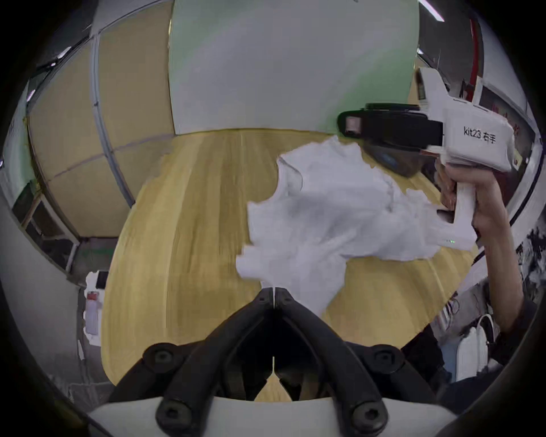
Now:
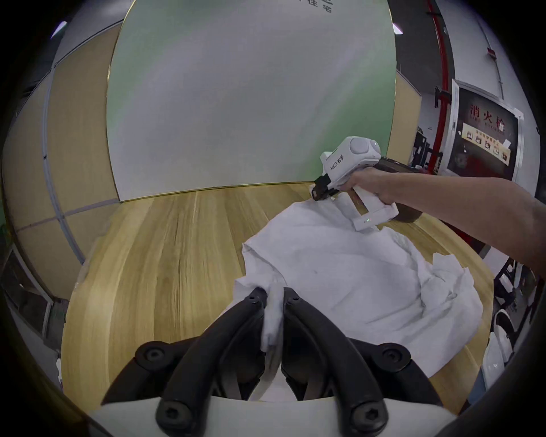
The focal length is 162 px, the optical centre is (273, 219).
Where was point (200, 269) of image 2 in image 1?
[252, 167]
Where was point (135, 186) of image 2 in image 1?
[192, 122]
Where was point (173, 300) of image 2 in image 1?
[235, 179]
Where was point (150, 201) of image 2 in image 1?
[203, 136]
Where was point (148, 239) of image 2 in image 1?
[211, 153]
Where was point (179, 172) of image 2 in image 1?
[230, 114]
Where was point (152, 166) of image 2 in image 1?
[209, 108]
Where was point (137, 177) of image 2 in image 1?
[195, 116]
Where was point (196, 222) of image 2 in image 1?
[246, 146]
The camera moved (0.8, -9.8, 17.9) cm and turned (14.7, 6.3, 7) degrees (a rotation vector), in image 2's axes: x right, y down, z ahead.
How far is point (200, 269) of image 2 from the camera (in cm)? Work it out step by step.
Same point in image 1: (252, 167)
Lens distortion: too large to triangulate
Depth: about 23.3 cm
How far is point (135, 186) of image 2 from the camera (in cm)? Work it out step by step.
Same point in image 1: (192, 122)
Lens distortion: too large to triangulate
Depth: about 37.5 cm
